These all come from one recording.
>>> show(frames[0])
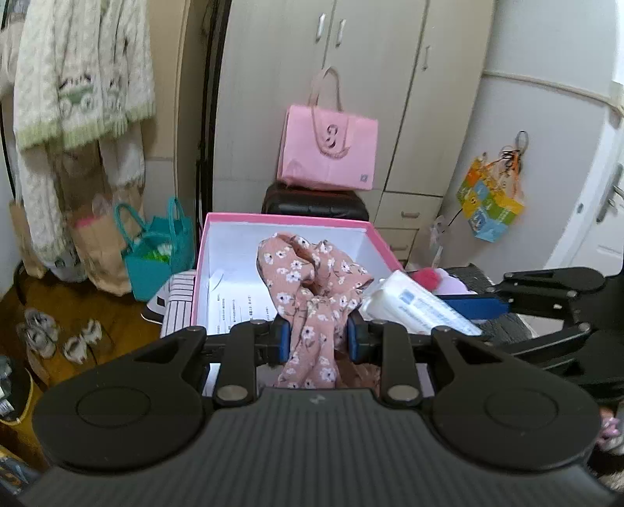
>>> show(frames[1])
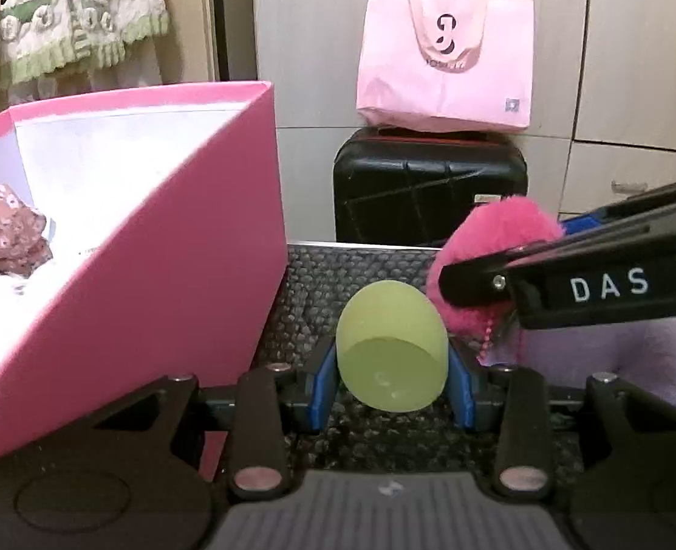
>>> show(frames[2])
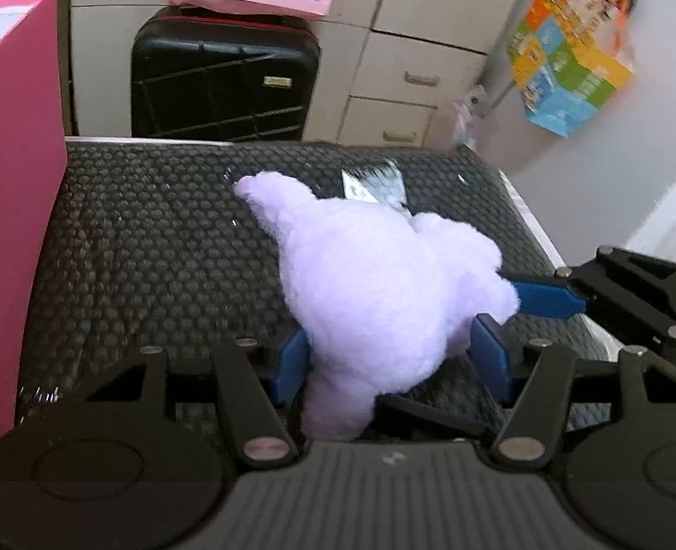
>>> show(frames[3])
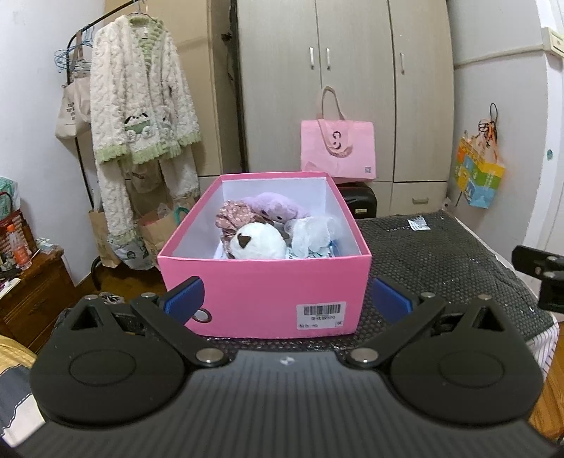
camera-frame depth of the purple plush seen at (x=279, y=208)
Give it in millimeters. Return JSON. {"value_mm": 380}
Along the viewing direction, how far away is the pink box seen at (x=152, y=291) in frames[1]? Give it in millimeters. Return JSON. {"value_mm": 118}
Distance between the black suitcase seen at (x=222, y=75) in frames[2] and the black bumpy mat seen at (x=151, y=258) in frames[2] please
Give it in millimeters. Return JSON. {"value_mm": 600}
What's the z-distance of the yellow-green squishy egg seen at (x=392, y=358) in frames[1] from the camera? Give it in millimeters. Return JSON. {"value_mm": 128}
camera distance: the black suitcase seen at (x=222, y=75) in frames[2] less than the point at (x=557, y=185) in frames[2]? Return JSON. {"value": true}
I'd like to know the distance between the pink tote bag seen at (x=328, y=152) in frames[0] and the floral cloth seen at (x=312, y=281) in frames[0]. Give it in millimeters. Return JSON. {"value_mm": 860}
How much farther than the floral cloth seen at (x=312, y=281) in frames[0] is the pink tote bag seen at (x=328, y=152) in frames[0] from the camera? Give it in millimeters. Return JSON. {"value_mm": 800}
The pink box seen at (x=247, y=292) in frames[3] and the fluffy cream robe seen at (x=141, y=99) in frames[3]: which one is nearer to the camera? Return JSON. {"value": "pink box"}
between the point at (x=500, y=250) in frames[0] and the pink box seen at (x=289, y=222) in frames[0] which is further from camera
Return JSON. {"value": "point at (x=500, y=250) in frames[0]"}
